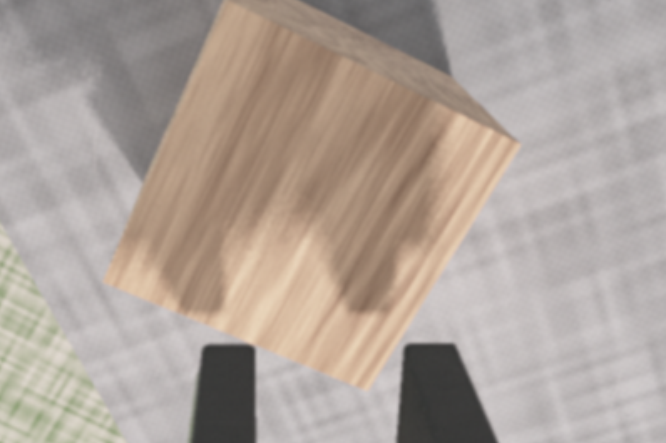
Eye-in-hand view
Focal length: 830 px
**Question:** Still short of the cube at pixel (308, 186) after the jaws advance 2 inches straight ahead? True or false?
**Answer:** false

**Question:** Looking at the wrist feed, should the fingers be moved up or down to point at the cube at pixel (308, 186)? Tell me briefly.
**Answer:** Up.

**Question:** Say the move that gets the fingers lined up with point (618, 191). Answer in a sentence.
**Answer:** It needs 2.9 inches right and 0.1 inches up.

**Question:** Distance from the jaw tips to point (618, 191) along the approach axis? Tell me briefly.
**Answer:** Roughly 3.2 inches ahead of the tips.

